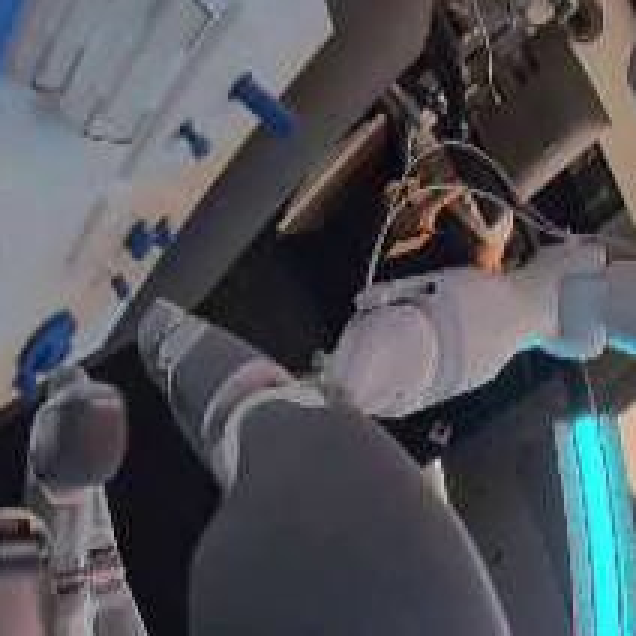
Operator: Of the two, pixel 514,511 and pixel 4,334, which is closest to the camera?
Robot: pixel 4,334
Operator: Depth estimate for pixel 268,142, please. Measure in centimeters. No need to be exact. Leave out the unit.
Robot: 44
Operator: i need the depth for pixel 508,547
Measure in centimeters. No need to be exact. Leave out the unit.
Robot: 232
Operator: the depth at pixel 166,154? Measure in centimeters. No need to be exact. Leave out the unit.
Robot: 27
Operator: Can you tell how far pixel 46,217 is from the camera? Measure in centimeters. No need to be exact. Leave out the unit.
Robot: 19
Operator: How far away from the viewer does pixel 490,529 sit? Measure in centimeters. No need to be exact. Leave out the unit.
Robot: 254
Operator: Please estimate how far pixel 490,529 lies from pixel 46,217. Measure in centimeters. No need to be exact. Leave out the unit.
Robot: 292
